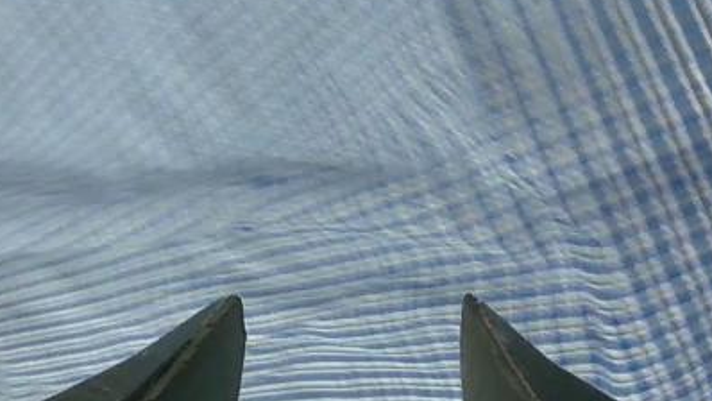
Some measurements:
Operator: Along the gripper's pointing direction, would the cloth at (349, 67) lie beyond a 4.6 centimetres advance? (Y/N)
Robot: Y
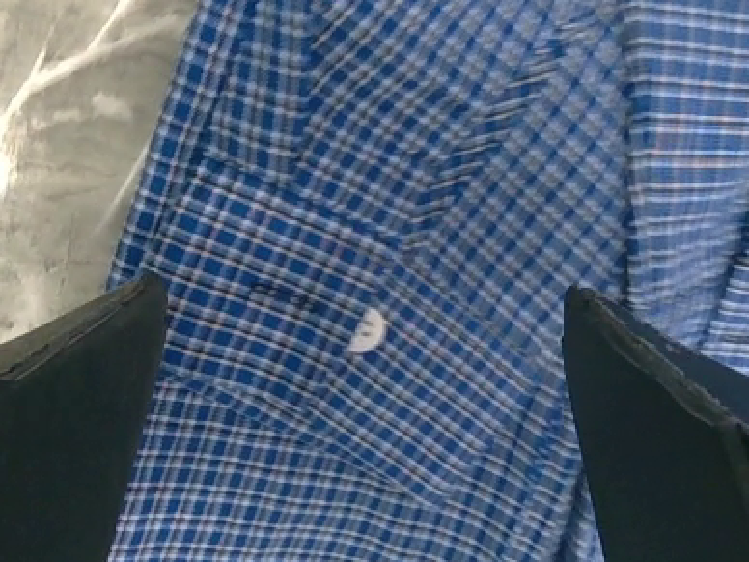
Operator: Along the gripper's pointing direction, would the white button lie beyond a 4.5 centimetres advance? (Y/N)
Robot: N
